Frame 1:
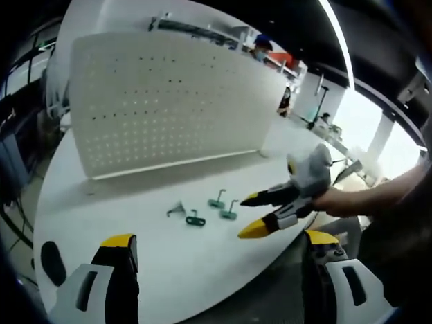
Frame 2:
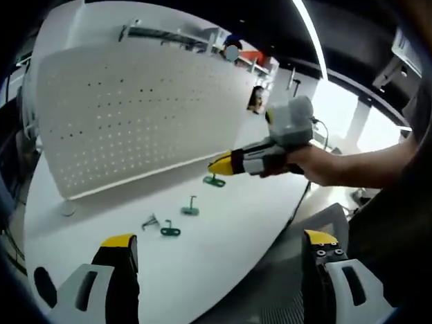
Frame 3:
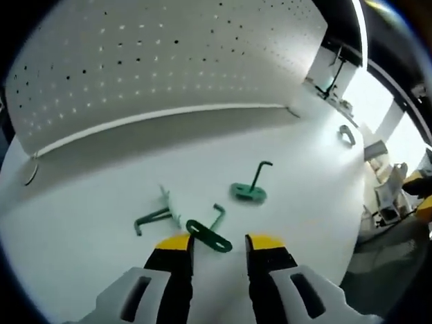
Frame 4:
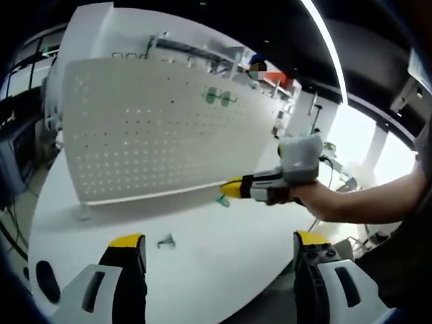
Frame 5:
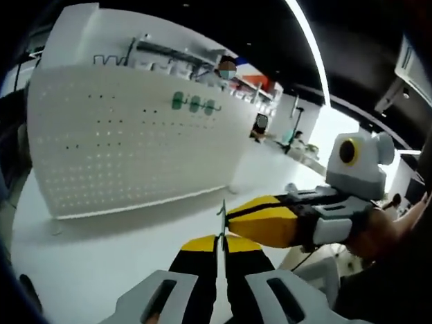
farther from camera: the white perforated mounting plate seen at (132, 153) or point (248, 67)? Point (248, 67).
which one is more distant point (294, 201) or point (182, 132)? Point (182, 132).
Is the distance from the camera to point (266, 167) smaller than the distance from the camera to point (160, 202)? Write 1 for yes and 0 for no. 0
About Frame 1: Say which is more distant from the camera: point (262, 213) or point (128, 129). Point (262, 213).
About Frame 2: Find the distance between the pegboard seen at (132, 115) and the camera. 0.301 m.
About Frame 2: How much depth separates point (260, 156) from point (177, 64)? 0.096 m.
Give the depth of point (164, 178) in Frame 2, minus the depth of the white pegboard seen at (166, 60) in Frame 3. 0.271 m.
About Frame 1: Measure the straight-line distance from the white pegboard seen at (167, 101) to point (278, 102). 0.466 m.
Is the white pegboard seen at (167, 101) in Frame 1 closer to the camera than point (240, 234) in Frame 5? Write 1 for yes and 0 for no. 0
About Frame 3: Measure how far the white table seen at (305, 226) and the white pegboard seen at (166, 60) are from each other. 0.296 m.
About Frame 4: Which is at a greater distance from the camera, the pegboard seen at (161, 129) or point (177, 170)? Point (177, 170).
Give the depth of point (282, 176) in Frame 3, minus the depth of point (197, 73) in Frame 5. -2.485 m.
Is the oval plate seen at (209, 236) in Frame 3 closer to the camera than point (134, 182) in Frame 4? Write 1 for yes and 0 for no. 1
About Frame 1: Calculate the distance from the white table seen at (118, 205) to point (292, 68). 5.214 m.
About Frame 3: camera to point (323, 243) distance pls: 0.138 m.
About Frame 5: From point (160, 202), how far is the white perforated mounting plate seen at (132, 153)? 0.199 m.
